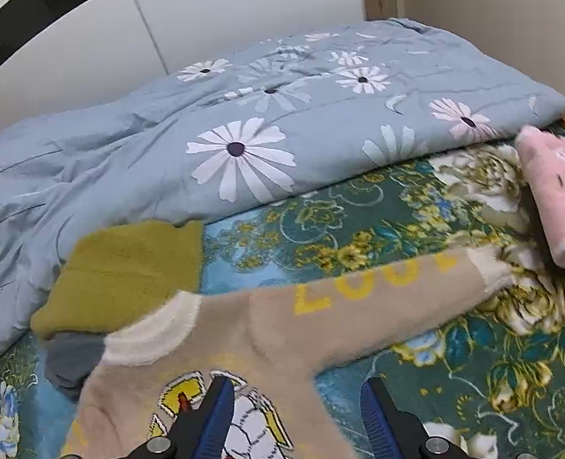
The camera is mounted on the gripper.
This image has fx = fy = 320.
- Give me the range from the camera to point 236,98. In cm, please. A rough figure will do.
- 73cm
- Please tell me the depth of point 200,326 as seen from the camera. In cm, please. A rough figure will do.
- 39cm
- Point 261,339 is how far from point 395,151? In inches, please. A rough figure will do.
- 16in
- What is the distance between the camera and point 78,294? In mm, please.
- 444mm
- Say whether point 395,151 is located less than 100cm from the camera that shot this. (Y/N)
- Y
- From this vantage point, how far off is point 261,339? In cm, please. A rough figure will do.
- 37cm
